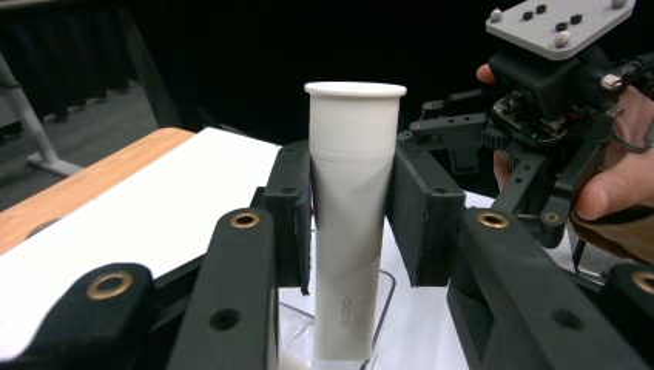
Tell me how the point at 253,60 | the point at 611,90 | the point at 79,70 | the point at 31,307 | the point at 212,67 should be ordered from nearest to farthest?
the point at 611,90 < the point at 31,307 < the point at 253,60 < the point at 212,67 < the point at 79,70

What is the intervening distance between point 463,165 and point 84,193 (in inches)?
17.29

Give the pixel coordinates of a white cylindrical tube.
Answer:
[355, 131]

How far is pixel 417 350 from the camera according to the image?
0.834ft

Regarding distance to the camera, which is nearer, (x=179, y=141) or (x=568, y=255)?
(x=568, y=255)

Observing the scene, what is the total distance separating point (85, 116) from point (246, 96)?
1466mm

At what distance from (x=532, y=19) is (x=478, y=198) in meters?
0.261

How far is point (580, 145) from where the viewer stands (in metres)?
0.176

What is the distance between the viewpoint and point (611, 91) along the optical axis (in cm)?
15.5

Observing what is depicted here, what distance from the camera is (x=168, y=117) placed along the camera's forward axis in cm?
138.8

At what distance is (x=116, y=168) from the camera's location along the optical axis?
463 millimetres

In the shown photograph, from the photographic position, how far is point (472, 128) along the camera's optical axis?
21.7cm

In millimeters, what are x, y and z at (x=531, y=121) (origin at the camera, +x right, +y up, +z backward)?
(117, 37, -191)

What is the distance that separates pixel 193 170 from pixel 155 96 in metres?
1.094

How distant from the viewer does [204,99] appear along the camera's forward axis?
1.326 metres

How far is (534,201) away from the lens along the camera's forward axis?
181mm

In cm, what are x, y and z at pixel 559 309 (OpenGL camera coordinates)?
(3.6, -1.9, -5.1)

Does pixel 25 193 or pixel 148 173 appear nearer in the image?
pixel 148 173
